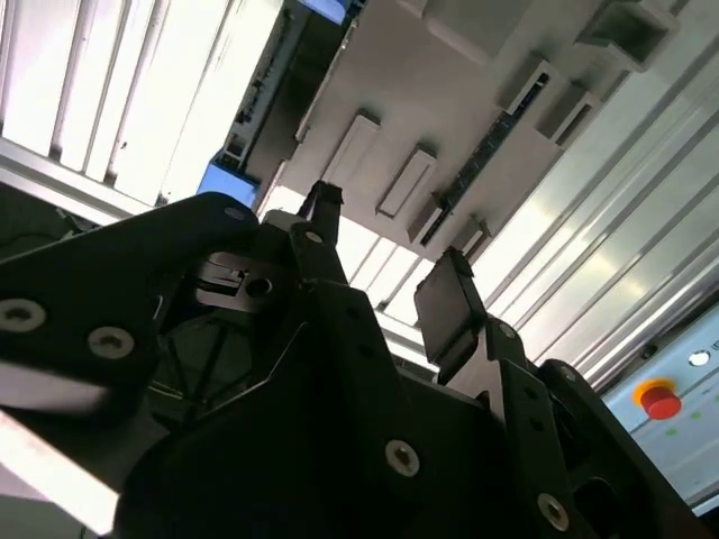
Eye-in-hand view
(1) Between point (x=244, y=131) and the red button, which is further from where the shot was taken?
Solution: I'd go with the red button.
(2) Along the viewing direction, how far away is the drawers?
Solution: I can't find the drawers in this picture.
